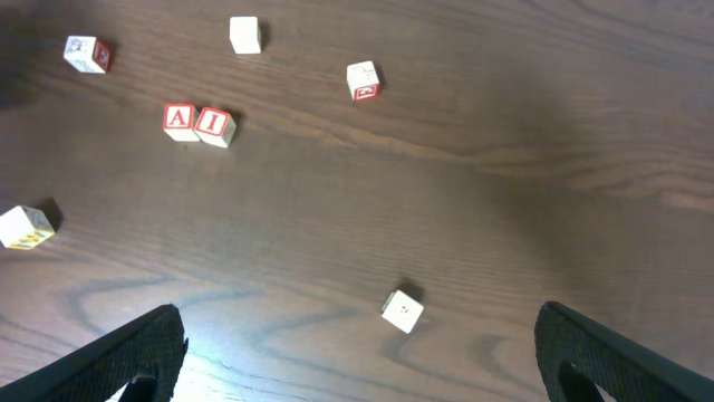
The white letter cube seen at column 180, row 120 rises 3.0 centimeters from the table.
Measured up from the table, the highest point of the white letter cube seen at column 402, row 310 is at 3.0 centimeters.
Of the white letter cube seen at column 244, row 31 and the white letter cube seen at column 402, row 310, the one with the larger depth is the white letter cube seen at column 244, row 31.
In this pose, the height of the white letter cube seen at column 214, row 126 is 3.0 centimeters.
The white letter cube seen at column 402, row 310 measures 3.5 centimeters across.
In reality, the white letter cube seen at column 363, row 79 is 3.4 centimeters wide.
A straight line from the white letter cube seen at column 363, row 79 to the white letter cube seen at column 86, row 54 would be 31.0 centimeters long.
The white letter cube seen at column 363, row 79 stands 3.0 centimeters high.
